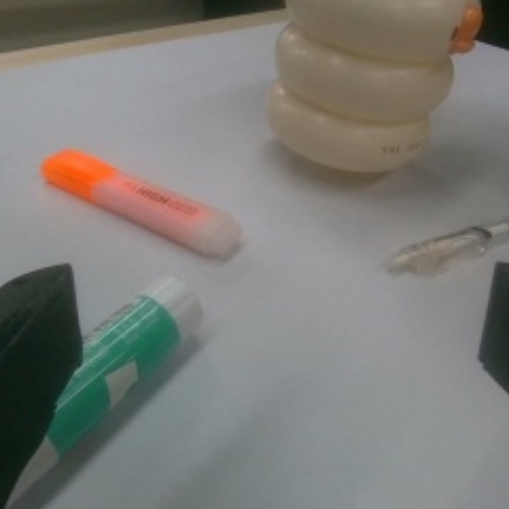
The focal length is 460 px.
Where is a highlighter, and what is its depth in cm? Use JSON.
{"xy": [196, 225], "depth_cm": 22.5}
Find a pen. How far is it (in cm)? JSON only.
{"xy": [431, 257], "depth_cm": 23.5}
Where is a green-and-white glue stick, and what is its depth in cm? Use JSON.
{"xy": [128, 346], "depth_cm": 15.8}
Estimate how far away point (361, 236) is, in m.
0.25
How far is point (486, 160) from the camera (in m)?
0.33
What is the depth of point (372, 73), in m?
0.23
